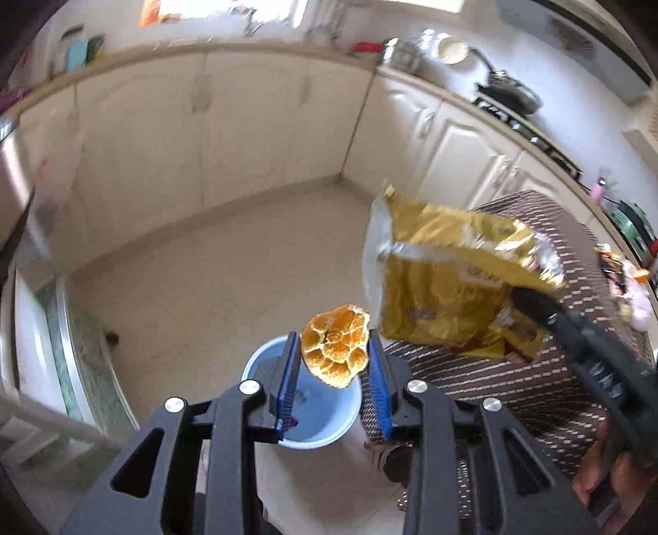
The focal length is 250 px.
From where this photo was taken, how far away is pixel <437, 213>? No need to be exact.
14cm.
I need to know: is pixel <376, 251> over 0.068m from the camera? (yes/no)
Yes.
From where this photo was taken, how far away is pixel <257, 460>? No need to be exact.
54cm.
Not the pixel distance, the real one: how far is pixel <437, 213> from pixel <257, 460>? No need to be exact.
72cm.
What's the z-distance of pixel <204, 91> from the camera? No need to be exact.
59cm.
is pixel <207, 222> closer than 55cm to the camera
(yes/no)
No.
